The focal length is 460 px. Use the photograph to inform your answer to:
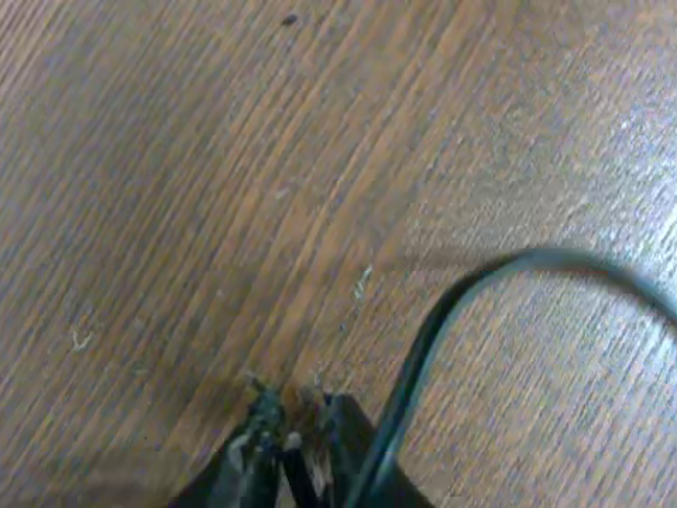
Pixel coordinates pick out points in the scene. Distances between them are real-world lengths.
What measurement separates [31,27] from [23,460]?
11.6cm

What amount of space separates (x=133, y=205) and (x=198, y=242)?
2.0 cm

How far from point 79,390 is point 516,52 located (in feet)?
0.449

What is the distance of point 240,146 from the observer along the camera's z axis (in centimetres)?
11.6

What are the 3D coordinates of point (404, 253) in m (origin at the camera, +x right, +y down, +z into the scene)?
(0.015, 0.000, 0.110)

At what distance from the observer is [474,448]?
0.341 feet

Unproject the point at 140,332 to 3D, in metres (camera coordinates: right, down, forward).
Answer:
(-0.049, 0.019, 0.110)

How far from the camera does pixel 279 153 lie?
11.5 cm

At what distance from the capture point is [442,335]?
0.350 feet

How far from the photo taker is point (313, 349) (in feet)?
0.355

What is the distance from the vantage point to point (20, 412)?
10.9 centimetres

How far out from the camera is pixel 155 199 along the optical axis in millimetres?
115

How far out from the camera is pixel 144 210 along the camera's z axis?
0.114 metres

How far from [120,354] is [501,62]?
0.119 meters

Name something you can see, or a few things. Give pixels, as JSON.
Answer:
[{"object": "cable", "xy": [436, 332]}]
